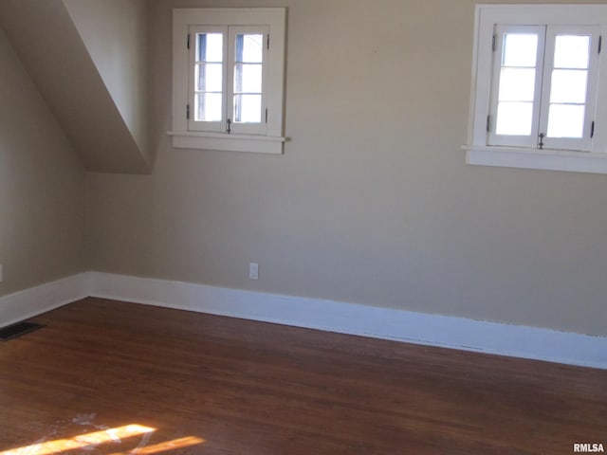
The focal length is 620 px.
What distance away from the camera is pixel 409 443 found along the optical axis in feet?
9.07

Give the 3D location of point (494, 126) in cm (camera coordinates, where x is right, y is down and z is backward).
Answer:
(117, -62, -377)

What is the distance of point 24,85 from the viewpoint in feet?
13.3

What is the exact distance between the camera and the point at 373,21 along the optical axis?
391 cm

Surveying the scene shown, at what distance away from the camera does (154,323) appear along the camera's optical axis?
13.9ft

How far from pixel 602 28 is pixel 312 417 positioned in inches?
106

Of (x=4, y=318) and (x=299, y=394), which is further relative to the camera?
(x=4, y=318)

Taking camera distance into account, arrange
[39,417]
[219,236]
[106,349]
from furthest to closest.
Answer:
[219,236] → [106,349] → [39,417]

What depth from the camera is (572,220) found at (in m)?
3.71

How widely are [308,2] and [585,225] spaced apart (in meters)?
2.22

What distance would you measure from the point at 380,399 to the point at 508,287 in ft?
3.99

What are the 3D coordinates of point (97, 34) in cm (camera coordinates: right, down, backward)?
(-127, -119, -380)

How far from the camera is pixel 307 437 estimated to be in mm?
2777

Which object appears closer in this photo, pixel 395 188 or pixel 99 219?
pixel 395 188

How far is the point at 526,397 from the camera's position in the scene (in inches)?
129

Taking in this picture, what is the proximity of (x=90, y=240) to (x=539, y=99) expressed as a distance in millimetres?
3376

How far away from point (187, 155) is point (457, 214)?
195cm

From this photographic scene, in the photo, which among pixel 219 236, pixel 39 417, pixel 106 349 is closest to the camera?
pixel 39 417

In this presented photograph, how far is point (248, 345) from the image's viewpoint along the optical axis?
12.7 ft

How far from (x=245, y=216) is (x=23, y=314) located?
1.64m

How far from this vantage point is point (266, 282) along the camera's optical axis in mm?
4371

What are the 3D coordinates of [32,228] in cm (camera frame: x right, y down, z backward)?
(-187, 1, -427)

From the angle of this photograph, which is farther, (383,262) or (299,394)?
(383,262)
